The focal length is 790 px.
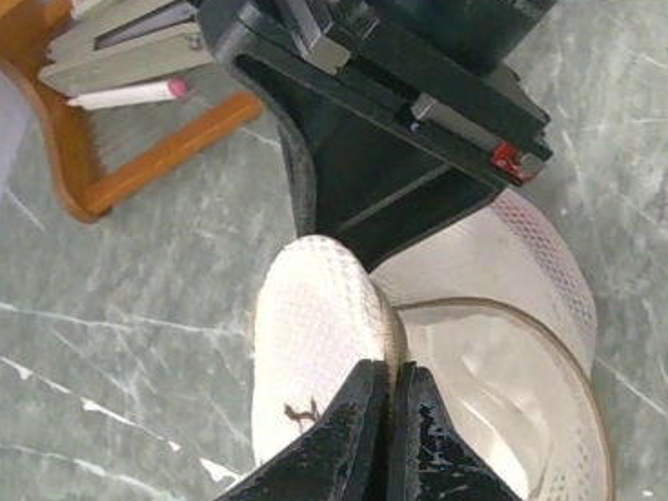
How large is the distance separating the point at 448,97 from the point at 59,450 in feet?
1.581

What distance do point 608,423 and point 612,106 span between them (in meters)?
0.171

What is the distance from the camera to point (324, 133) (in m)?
0.210

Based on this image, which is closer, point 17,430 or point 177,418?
point 177,418

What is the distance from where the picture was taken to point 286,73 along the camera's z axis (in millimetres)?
186

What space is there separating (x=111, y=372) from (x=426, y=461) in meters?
0.508

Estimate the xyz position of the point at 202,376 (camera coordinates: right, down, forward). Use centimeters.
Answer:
(-8.4, 8.3, 52.7)

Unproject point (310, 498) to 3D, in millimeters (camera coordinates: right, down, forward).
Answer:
(-2, 26, 82)

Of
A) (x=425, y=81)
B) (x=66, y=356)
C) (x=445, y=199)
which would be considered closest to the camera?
(x=425, y=81)

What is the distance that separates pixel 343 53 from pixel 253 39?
0.020m

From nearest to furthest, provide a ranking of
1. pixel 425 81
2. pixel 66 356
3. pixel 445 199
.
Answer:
pixel 425 81 < pixel 445 199 < pixel 66 356

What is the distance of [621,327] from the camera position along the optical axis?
39.2 centimetres

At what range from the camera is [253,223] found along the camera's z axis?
0.531 meters

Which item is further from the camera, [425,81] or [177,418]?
[177,418]

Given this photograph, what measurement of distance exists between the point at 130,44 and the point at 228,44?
15.75 inches

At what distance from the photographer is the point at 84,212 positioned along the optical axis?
0.573 metres

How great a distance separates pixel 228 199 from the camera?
54.5 cm

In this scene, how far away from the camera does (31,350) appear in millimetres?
615

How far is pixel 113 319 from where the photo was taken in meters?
0.578

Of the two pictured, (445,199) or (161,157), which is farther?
(161,157)

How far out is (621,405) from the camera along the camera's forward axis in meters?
0.384

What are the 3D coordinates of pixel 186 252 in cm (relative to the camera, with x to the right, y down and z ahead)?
(-9.9, 0.2, 55.5)

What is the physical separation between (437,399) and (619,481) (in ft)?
0.995
